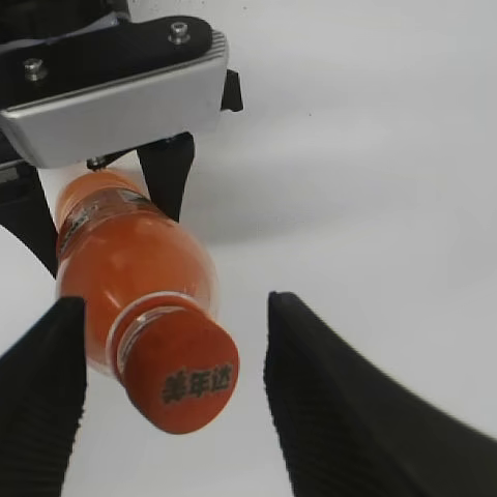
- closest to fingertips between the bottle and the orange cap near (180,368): The orange cap
